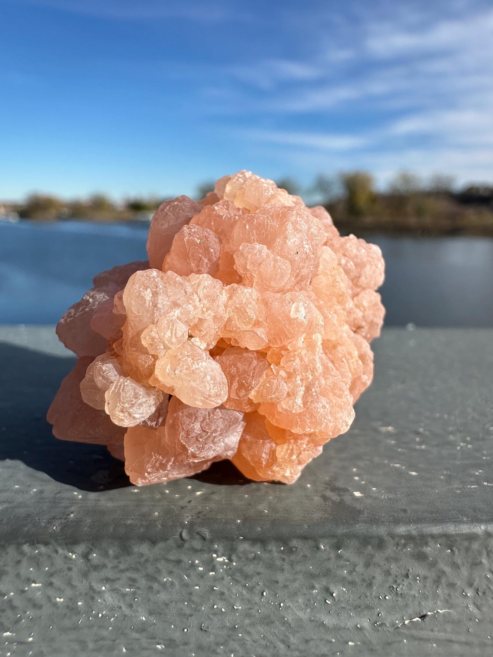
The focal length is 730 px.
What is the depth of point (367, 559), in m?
0.129
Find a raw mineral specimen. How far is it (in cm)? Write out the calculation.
Position in the image: (223, 339)
Endpoints: (63, 439), (371, 244)
Apparent size = √((371 − 63)² + (439 − 244)²) = 365 px
Real size ≈ 6.6 cm
Distance = focal length × real size / apparent size = 730 × 6.6 / 365 = 13.2 cm
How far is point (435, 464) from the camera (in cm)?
15.6
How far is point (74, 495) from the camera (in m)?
0.137
